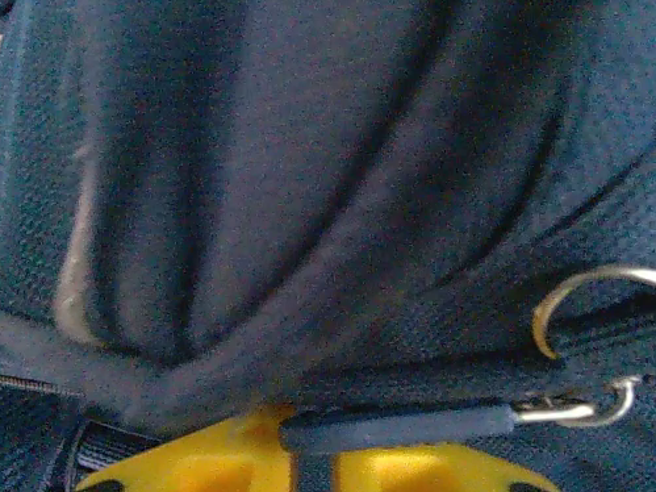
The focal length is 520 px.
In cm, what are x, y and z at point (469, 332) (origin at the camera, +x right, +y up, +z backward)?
(1.9, -1.1, -6.9)

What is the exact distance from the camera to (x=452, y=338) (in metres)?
0.070

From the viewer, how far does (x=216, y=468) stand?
72mm

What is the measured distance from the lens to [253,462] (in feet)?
0.234

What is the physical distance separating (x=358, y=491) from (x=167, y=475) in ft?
0.080

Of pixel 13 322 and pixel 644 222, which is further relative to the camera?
pixel 13 322

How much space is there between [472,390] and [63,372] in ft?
0.209

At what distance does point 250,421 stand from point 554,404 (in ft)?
0.145

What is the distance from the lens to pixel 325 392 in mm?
74

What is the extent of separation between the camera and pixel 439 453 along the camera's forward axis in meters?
0.072

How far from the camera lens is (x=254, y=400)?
0.248 ft

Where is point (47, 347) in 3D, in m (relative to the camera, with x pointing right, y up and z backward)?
(-0.046, -0.017, -0.083)

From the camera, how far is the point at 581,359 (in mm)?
66

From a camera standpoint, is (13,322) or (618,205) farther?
(13,322)

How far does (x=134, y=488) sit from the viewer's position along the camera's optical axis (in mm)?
63

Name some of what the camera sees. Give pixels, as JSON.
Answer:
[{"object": "metal ring", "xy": [615, 303]}]
